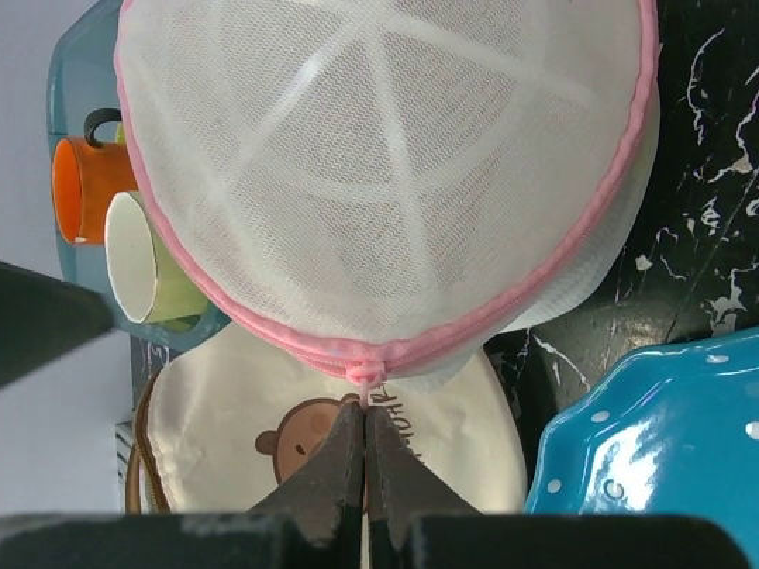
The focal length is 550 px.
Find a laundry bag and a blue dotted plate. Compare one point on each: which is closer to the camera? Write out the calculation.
Laundry bag: pixel (372, 175), depth ≈ 13.8 cm
Blue dotted plate: pixel (697, 428), depth ≈ 21.5 cm
Compare the depths: 13.8 < 21.5
Answer: laundry bag
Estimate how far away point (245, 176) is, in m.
0.142
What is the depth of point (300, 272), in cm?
14.3
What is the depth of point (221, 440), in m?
0.261
